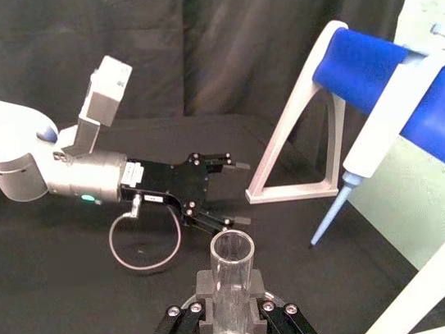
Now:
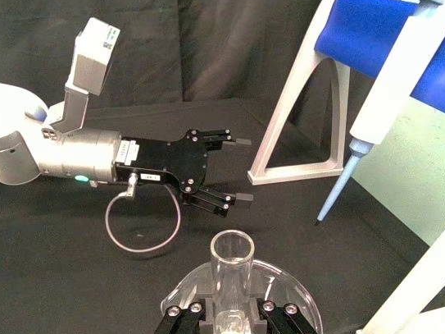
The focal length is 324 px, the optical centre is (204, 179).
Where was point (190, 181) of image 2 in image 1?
[191, 204]
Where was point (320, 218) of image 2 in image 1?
[313, 241]
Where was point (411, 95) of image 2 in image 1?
[400, 134]
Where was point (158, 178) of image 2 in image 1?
[161, 200]
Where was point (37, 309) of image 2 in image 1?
[41, 323]
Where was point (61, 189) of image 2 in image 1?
[66, 204]
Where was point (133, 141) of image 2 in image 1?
[138, 163]
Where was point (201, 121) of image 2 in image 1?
[201, 137]
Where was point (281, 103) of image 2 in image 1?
[280, 128]
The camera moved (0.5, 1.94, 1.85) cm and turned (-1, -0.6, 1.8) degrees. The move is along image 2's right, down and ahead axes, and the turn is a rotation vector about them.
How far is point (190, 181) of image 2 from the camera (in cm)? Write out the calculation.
In image 1: (191, 204)
Lens distortion: small
Corrected for the turn = (191, 204) rotated by (1, 0.6, -1.8) degrees = (195, 199)
Shift in y = 199 − 181 = 18 px
Pixels from centre = 199 − 179 = 20 px
Depth = (focal length × move down − pixels from centre × move ahead) / shift = (324 × 1.94 − 20 × 1.85) / 18 = (628.56 − 37) / 18 = 591.56 / 18 = 32.9 cm
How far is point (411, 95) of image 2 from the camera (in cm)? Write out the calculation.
In image 1: (400, 134)
Lens distortion: small
Corrected for the turn = (400, 134) rotated by (1, 0.6, -1.8) degrees = (404, 122)
Shift in y = 122 − 95 = 27 px
Pixels from centre = 122 − 179 = -57 px
Depth = (focal length × move down − pixels from centre × move ahead) / shift = (324 × 1.94 − (-57) × 1.85) / 27 = (628.56 − (-105.45)) / 27 = 734.01 / 27 = 27.2 cm
